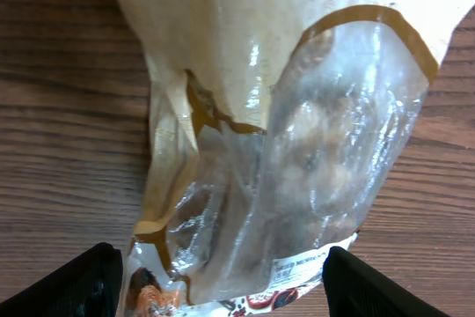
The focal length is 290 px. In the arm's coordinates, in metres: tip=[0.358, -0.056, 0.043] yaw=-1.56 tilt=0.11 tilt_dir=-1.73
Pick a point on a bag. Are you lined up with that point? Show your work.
Bag: at (222, 246)
Going straight down, the gripper lands at: (212, 233)
Error right in the image ≈ 0.004 m
Error up in the image ≈ -0.005 m
Image right, in the arm's axes = (cos(yaw), sin(yaw)) = (cos(-1.56), sin(-1.56)) = (0.011, -1.000)
Image up, in the arm's axes = (-sin(yaw), cos(yaw)) = (1.000, 0.011)
Move = error right × image right + error up × image up = 0.004 × (0.011, -1.000) + (-0.005) × (1.000, 0.011) = (-0.005, -0.004) m
Target = tip + move = (0.358, -0.056) + (-0.005, -0.004) = (0.353, -0.060) m
Distance to move = √((-0.005)² + (-0.004)²) = 0.006 m
Lined up (within 0.02 m)? 0.006 < 0.02, so yes
